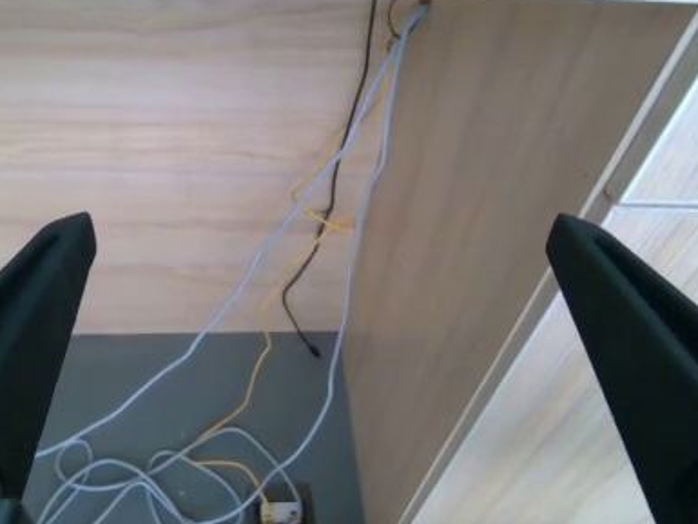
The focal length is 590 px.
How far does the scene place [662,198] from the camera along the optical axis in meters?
0.394

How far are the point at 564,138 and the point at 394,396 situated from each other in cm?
52.1

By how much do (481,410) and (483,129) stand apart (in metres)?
0.271

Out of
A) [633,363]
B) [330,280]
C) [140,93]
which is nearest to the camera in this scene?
[633,363]

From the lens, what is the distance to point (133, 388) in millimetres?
1146

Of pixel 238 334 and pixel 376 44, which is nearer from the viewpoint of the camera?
pixel 376 44

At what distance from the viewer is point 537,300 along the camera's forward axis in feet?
1.636

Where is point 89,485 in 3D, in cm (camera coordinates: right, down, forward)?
(-45.5, 39.3, 103.1)

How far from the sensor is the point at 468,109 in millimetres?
646

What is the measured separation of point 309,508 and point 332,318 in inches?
14.62

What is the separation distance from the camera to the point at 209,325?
1233 millimetres

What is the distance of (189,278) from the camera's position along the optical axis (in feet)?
3.714

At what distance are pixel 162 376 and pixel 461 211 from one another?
0.754 m

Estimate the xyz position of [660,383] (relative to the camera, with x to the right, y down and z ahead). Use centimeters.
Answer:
(4.8, 1.9, 10.1)

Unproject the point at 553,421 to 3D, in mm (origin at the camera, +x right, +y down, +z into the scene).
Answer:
(195, 154, 615)

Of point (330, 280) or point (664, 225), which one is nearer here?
point (664, 225)

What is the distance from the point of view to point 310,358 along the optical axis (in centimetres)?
124.2

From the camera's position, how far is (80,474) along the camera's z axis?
3.394ft

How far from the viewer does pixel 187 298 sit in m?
1.174

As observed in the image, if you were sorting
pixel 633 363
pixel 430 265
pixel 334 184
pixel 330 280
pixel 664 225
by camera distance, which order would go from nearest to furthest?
pixel 633 363 → pixel 664 225 → pixel 430 265 → pixel 334 184 → pixel 330 280

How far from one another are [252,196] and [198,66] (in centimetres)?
24.6

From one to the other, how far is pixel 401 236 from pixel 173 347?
1.944 feet

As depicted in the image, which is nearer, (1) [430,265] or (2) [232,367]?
(1) [430,265]
